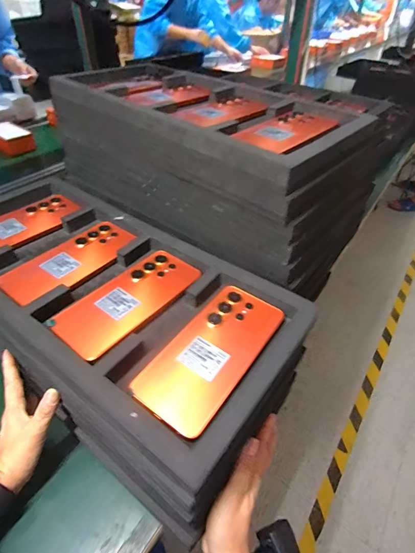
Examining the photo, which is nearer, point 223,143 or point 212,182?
point 223,143

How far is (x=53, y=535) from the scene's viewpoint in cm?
36.5

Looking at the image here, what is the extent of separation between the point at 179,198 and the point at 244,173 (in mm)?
150

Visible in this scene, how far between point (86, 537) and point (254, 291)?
1.092 feet

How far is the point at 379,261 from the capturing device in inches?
71.03

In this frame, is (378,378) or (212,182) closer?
(212,182)

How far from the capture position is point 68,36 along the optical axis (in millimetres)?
1428

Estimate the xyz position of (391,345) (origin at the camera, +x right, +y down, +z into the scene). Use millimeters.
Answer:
(830, 310, 1481)

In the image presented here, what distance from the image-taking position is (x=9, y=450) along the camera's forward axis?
0.36m

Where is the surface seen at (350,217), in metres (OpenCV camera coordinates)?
(0.311, -0.127, 0.715)

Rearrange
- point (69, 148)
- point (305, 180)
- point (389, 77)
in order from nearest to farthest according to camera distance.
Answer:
point (305, 180)
point (69, 148)
point (389, 77)

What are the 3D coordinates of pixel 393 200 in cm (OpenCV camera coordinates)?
(131.9, -53.7, 232.9)

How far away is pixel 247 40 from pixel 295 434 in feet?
8.42

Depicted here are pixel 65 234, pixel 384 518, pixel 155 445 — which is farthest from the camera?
pixel 384 518

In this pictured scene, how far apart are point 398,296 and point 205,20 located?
6.722 feet

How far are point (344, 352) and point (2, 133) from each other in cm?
160.3

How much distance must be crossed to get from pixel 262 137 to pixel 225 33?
7.676 ft

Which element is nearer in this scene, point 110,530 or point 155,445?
point 155,445

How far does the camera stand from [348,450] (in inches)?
44.37

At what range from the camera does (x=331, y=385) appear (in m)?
1.27

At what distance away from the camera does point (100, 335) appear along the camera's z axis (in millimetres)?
343

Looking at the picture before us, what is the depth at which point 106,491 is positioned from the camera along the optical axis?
1.293ft

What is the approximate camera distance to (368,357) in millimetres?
1376
